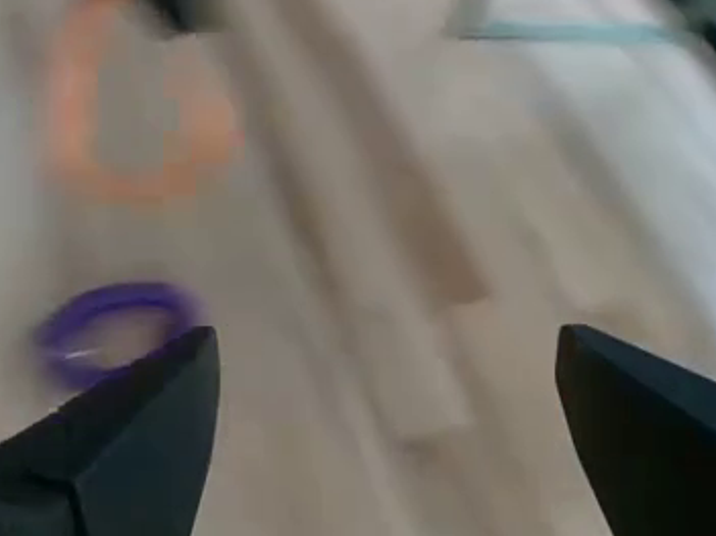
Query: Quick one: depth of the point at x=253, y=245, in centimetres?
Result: 28.8 cm
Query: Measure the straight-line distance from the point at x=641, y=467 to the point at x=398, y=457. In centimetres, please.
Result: 18.1 cm
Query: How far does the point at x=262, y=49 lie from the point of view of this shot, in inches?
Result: 14.1 in
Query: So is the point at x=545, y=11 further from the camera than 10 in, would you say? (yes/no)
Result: yes
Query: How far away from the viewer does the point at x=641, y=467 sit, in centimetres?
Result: 8.4 cm
